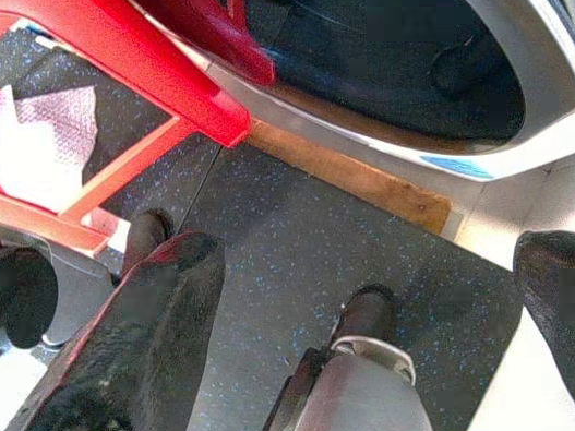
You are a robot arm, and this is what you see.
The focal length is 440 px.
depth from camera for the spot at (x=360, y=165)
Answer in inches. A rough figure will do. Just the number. 28
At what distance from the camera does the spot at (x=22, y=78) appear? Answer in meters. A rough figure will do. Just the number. 0.76
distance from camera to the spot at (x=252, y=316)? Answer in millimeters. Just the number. 655
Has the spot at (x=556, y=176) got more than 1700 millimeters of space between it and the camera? no
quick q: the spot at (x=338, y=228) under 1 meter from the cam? yes
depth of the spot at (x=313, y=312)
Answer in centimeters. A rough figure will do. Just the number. 64
